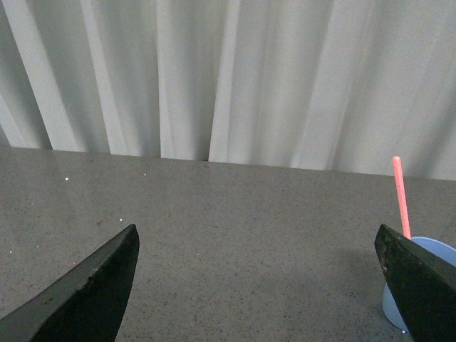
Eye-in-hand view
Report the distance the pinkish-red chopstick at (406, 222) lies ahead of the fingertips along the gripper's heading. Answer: Approximately 5.8 inches
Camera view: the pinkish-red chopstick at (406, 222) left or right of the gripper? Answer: Right
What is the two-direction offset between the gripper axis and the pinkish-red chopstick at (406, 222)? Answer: 6.8 inches to the right, 4.6 inches down
